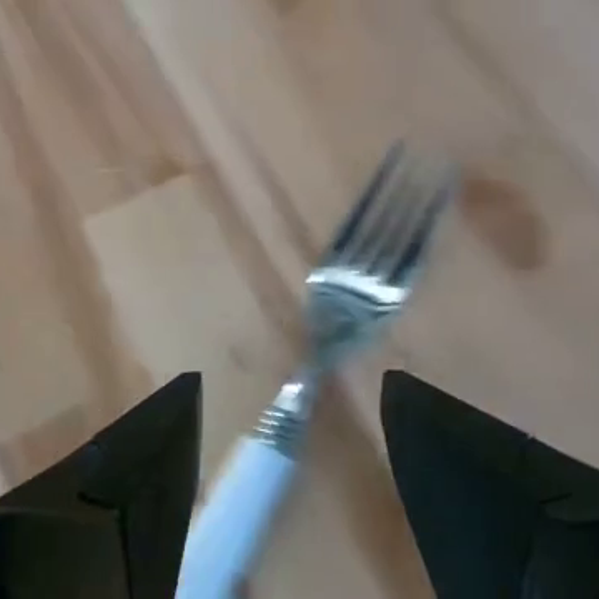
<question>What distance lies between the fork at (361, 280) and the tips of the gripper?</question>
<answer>4.9 centimeters.</answer>
